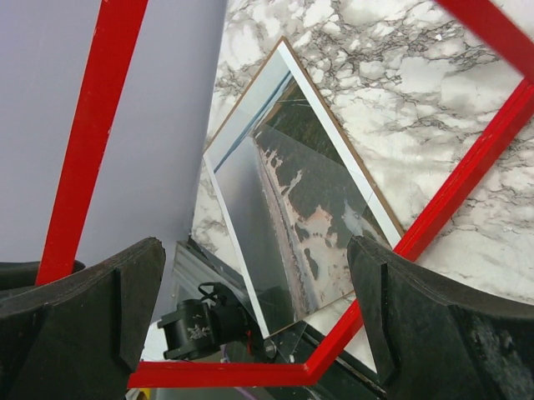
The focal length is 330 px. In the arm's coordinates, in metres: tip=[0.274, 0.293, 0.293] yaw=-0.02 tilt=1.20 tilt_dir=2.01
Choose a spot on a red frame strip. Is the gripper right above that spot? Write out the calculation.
Red frame strip: at (119, 20)
Spot straight below the gripper: (469, 239)
Gap right in the image ≈ -0.066 m
Gap up in the image ≈ 0.127 m
Image right, in the arm's axes = (cos(yaw), sin(yaw)) = (cos(-0.02), sin(-0.02)) = (1.000, -0.020)
Image up, in the arm's axes = (-sin(yaw), cos(yaw)) = (0.020, 1.000)
Move = gap right × image right + gap up × image up = -0.066 × (1.000, -0.020) + 0.127 × (0.020, 1.000) = (-0.063, 0.128) m
Goal = tip + move = (0.274, 0.293) + (-0.063, 0.128) = (0.211, 0.421) m
Distance to move = √((-0.063)² + 0.128²) = 0.143 m
Lined up (within 0.02 m)? 0.143 ≥ 0.02, so no
